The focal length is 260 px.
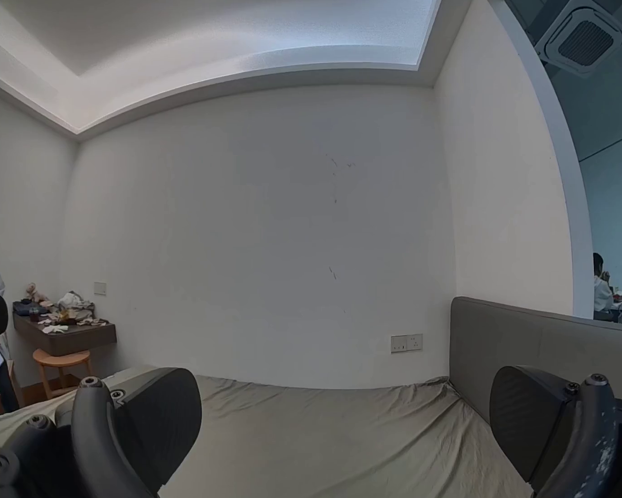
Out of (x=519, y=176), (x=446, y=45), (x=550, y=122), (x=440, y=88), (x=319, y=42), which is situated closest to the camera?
(x=550, y=122)

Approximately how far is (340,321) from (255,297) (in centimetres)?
48.2

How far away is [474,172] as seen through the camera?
992 mm

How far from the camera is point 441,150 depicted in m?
1.338

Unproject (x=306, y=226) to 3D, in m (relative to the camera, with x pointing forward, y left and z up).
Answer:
(1.395, 0.026, 0.123)

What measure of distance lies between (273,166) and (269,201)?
0.214 m

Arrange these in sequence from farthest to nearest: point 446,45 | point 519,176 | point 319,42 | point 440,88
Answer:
point 319,42, point 440,88, point 446,45, point 519,176

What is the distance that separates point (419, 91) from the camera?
1.402 metres

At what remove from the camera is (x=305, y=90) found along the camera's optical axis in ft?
4.914

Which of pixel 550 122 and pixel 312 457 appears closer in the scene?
pixel 550 122

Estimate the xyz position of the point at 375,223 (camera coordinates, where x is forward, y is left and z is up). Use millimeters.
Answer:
(1348, -344, 137)

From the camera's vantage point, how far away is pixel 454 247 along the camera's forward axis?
1.272 meters

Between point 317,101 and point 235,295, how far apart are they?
4.213ft

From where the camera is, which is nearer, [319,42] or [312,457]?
[312,457]

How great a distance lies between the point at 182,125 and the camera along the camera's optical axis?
1599 millimetres

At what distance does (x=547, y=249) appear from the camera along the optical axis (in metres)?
0.541

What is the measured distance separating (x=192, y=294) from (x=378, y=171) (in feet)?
4.323

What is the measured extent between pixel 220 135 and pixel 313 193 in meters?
0.767

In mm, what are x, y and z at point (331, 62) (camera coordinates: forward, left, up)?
(1342, -89, 1173)

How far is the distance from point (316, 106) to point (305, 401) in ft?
5.548

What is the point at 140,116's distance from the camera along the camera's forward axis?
1.660 m

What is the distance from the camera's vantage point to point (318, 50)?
4.728 ft

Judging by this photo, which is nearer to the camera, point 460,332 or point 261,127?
point 460,332
